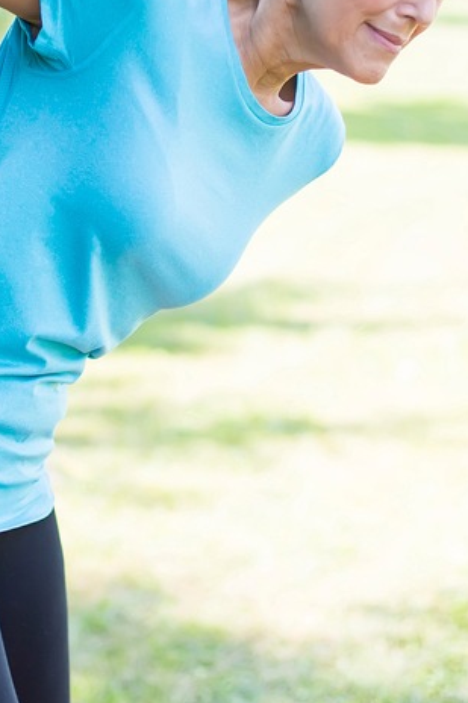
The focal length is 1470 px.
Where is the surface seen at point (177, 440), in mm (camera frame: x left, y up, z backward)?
(200, -311, -5255)

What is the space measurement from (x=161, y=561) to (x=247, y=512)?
0.45 metres

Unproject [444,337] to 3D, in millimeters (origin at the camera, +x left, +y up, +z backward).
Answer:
(-912, 68, -6516)

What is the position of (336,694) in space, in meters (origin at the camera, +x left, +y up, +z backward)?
(-0.24, -0.80, -3.57)

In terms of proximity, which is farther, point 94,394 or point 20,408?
point 94,394

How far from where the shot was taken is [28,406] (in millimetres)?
1652

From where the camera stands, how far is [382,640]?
12.6ft

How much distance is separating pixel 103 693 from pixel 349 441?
196 cm

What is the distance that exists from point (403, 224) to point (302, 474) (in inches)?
157

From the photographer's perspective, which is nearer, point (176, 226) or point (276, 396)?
point (176, 226)

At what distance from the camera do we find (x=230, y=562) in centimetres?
429

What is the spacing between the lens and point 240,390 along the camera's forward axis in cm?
584

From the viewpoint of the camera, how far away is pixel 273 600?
4068mm

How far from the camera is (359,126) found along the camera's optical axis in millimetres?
12287

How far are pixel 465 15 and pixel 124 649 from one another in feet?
57.5

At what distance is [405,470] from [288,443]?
46 cm

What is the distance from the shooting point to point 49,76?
1.54m

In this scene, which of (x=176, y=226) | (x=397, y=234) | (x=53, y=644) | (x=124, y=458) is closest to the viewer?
(x=176, y=226)

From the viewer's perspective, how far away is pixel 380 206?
916 centimetres

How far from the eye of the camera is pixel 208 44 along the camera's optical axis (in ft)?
5.28

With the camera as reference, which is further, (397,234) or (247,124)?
(397,234)

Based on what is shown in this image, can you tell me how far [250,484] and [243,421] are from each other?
0.62 metres

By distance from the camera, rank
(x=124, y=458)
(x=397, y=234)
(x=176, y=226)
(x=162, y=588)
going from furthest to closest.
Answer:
(x=397, y=234), (x=124, y=458), (x=162, y=588), (x=176, y=226)
